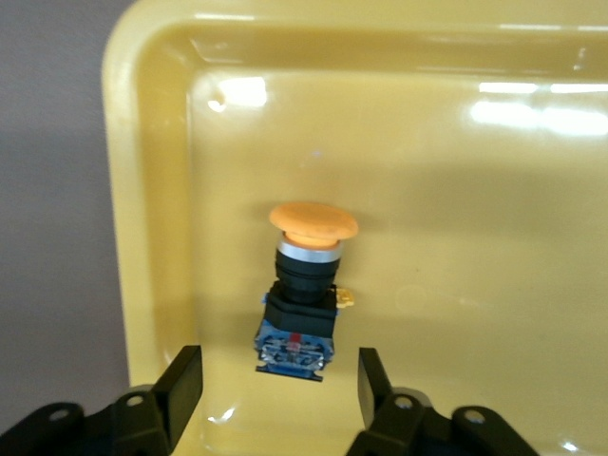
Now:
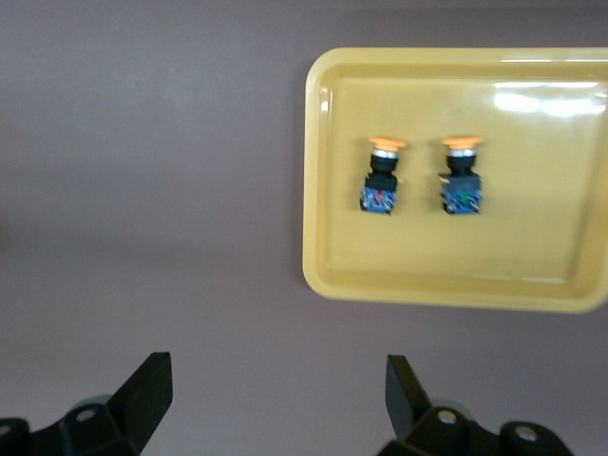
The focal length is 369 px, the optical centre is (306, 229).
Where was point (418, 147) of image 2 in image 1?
[388, 224]
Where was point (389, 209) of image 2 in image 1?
[319, 369]
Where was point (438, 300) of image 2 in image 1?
out of view
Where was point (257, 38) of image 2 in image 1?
out of view
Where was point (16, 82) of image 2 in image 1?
out of view
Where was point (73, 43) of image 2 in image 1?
out of view
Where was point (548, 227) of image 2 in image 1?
out of view
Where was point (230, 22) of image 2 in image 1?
out of view
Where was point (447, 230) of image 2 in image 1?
[446, 390]
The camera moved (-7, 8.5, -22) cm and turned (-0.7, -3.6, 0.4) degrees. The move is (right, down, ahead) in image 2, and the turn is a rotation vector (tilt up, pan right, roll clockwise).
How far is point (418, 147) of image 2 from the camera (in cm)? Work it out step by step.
Same point in image 1: (388, 224)
Lens distortion: small
With the camera's turn undone = (388, 224) rotated by (0.7, 3.6, -0.4) degrees = (413, 219)
Disparity in y = 219 - 147 = 72 px
Pixels from centre = 219 - 229 = -10 px
Depth = (focal length · move down - pixels from centre · move ahead) / disparity = (369 · 8.5 - (-10) · (-22)) / 72 = (3136.5 - 220) / 72 = 2916.5 / 72 = 40.5 cm
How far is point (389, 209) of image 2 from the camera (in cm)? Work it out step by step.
Same point in image 1: (319, 369)
Lens distortion: small
With the camera's turn undone = (319, 369) rotated by (0.7, 3.6, -0.4) degrees = (343, 364)
Disparity in y = 364 - 209 = 155 px
Pixels from centre = 364 - 229 = 135 px
Depth = (focal length · move down - pixels from centre · move ahead) / disparity = (369 · 8.5 - 135 · (-22)) / 155 = (3136.5 - (-2970)) / 155 = 6106.5 / 155 = 39.4 cm
